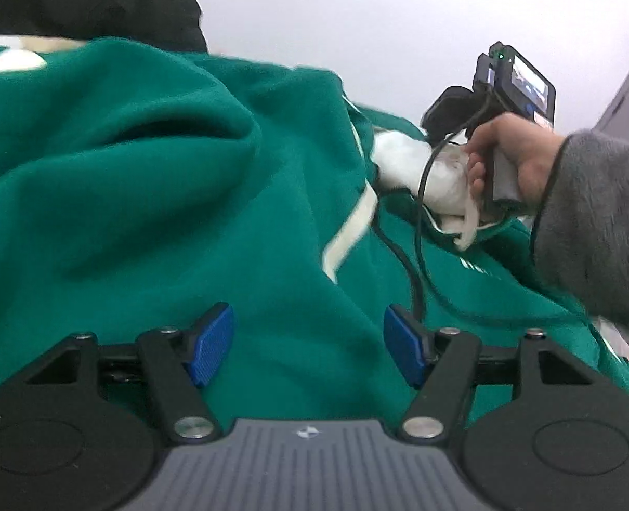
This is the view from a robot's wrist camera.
The estimated depth of the green hoodie near [129, 218] from the camera is 5.3 inches.
In camera coordinates, the spot at [92, 229] has a depth of 4.8 inches.
The spot at [498, 28] sits 49.8 inches from the camera.
Out of the spot at [92, 357] and the spot at [126, 150], the one further from the camera is the spot at [126, 150].
Between the spot at [46, 199] and the spot at [12, 385], the one lying at greater depth is the spot at [46, 199].
The camera is separated from the spot at [497, 6] by 47.7 inches.
